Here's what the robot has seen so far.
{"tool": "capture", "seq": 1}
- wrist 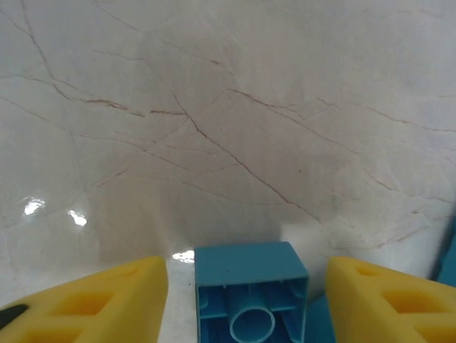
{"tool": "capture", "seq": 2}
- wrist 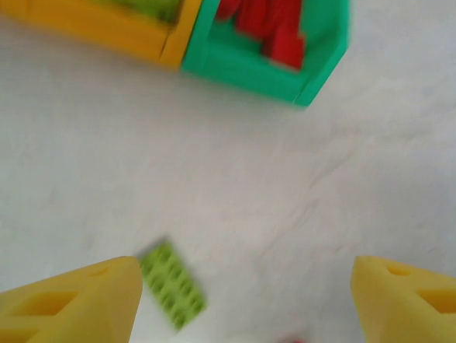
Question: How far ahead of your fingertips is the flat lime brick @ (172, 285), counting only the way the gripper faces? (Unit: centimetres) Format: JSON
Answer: {"result_cm": 10.2}

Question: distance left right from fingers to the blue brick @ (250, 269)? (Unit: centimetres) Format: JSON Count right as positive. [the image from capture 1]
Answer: {"right_cm": 0.1}

